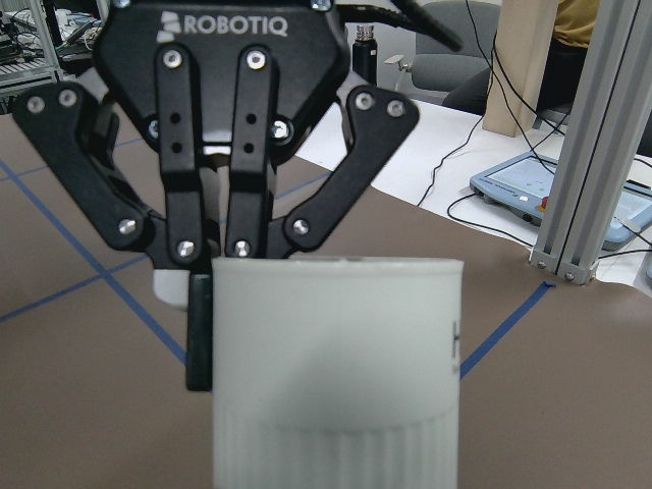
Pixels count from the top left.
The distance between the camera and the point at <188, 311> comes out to 0.148 metres.
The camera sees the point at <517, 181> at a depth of 0.923 metres.
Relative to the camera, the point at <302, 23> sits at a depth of 0.159 metres.
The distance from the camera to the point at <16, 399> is 0.427 metres.
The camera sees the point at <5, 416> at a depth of 0.413 metres.
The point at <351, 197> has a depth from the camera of 0.158 metres.
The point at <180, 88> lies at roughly 0.152 metres from the camera.
